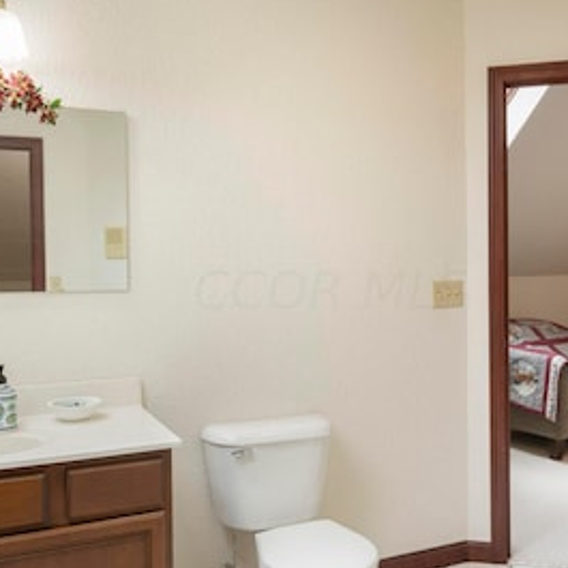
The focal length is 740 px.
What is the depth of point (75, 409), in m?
2.358
